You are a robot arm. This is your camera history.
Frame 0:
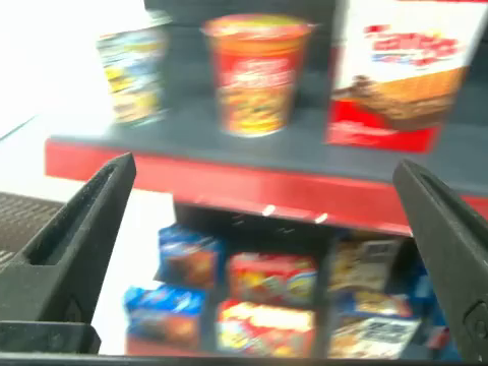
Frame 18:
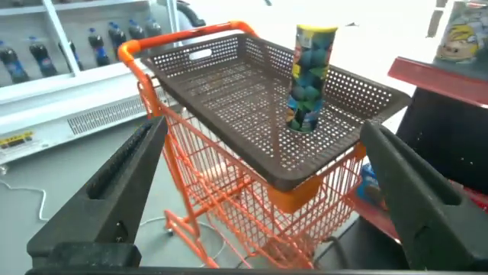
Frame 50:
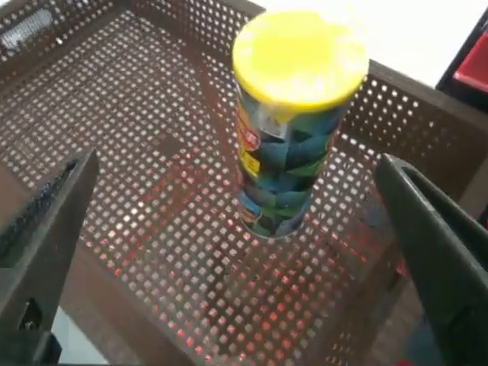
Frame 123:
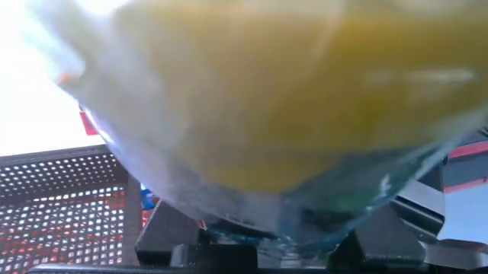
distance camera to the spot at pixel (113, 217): 40 cm.
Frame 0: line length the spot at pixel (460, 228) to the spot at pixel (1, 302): 11 cm.
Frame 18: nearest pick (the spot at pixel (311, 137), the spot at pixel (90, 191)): The spot at pixel (90, 191).
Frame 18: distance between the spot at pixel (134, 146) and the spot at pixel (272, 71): 63 cm.
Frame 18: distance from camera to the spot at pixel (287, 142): 50 cm.
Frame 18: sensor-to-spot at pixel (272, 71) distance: 69 cm.
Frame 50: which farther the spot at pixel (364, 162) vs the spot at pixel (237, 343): The spot at pixel (364, 162).
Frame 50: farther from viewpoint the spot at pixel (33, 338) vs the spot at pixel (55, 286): The spot at pixel (55, 286).
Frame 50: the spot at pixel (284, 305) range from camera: 34 cm.
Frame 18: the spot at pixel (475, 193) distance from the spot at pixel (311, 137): 50 cm.
